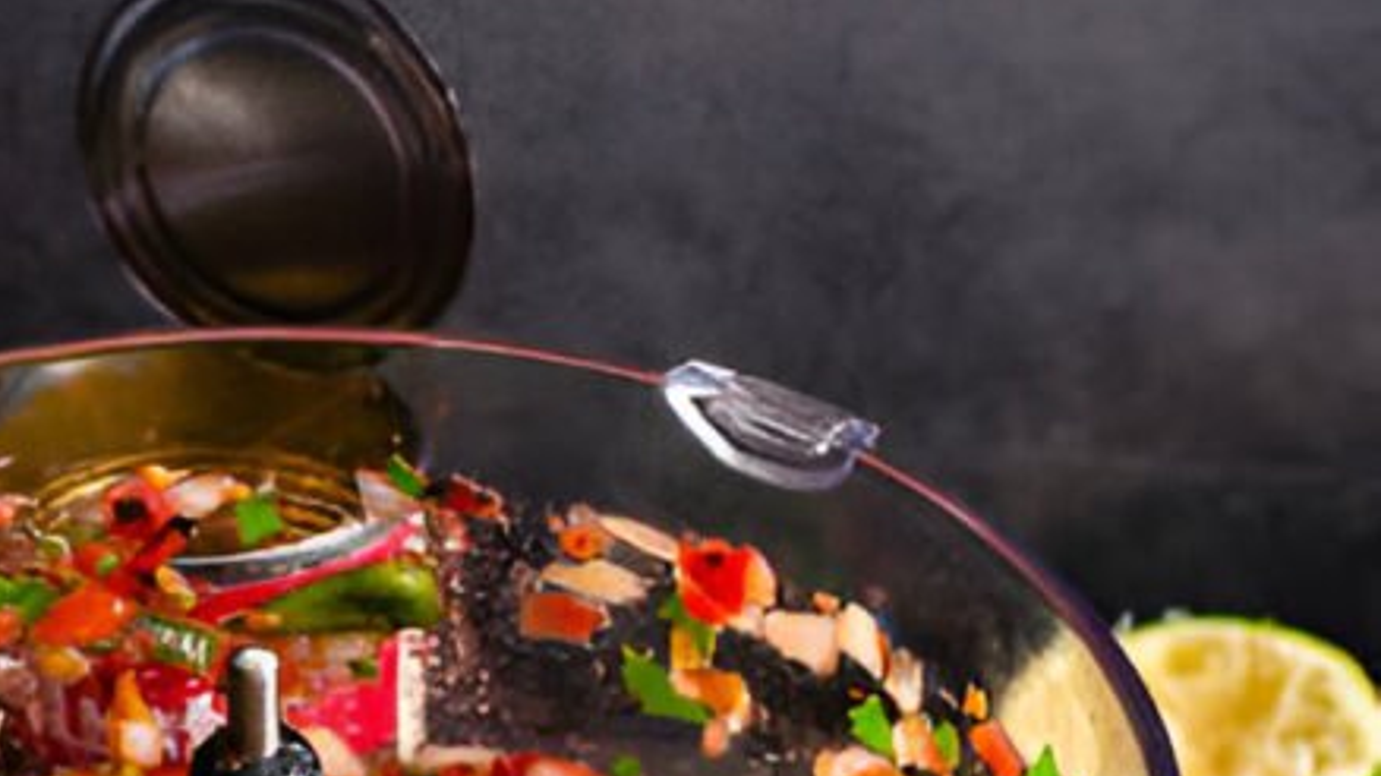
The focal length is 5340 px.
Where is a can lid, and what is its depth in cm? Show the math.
Position in the image: (275, 149)
Edge pixels: (108, 20), (455, 288)
Apparent size = sqrt((455 - 108)^2 + (288 - 20)^2) = 438 px
True size ≈ 7.2 cm
Distance from the camera = focal length * true size / apparent size = 5340 * 7.2 / 438 = 87.8 cm
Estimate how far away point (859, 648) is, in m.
0.741
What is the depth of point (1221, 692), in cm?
94.0
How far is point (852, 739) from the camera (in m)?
0.749
